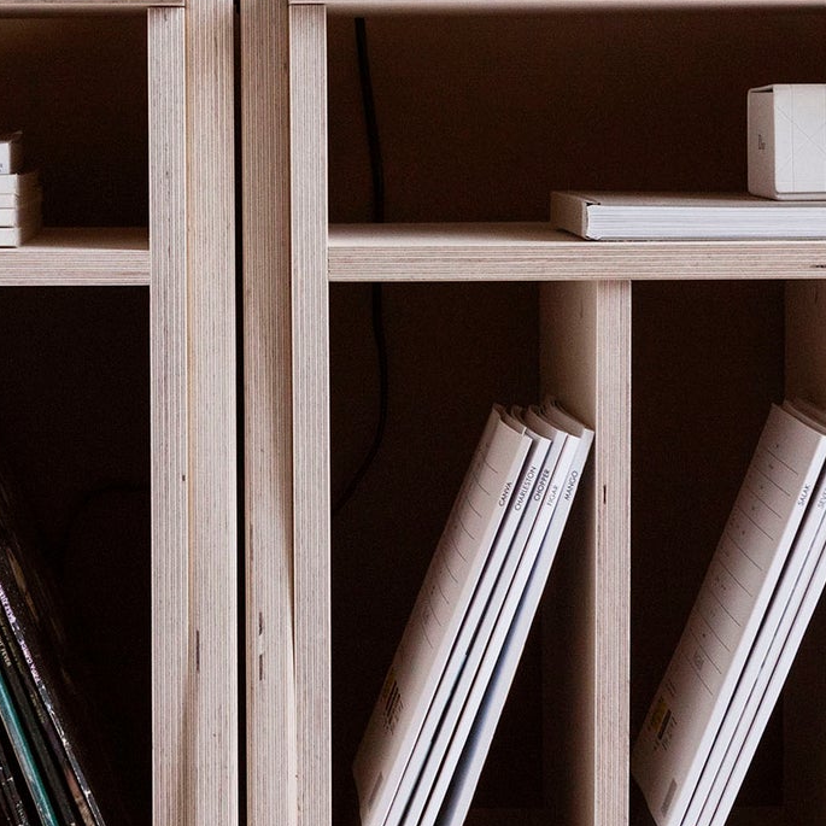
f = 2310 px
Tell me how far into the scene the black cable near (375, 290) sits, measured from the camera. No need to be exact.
Its depth is about 132 centimetres.

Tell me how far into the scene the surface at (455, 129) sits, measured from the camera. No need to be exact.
Its depth is about 132 centimetres.

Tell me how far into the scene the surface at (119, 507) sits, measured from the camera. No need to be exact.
Its depth is about 133 centimetres.

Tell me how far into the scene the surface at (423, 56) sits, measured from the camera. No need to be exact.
Its depth is about 132 centimetres.

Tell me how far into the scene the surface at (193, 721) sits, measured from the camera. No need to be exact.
Its depth is about 107 centimetres.

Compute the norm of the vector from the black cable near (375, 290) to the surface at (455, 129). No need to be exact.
Best guess: 10 centimetres.

